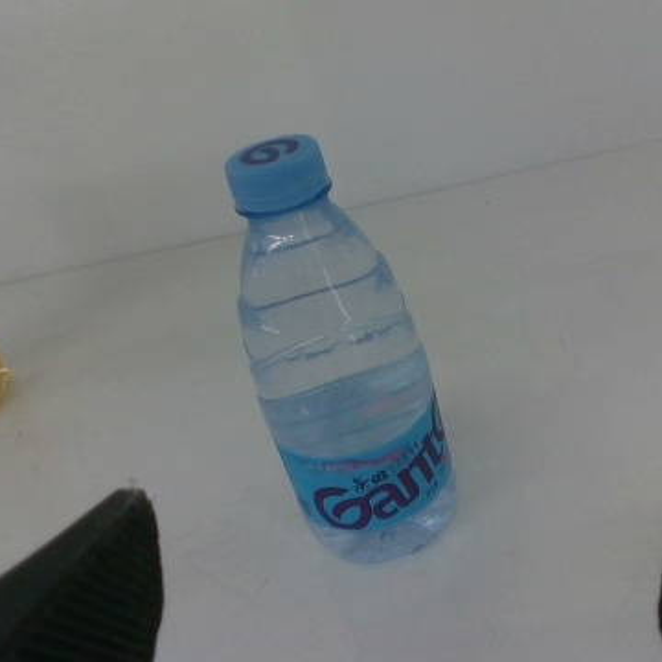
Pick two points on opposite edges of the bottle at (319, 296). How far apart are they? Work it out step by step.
Real span ≈ 16.2 cm
Opposite edges: (275, 138), (392, 556)
Apparent span = √((392 − 275)² + (556 − 138)²) = 434 px
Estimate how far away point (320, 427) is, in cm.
29.1
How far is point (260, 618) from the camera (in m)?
0.316
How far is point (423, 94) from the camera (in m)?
0.598
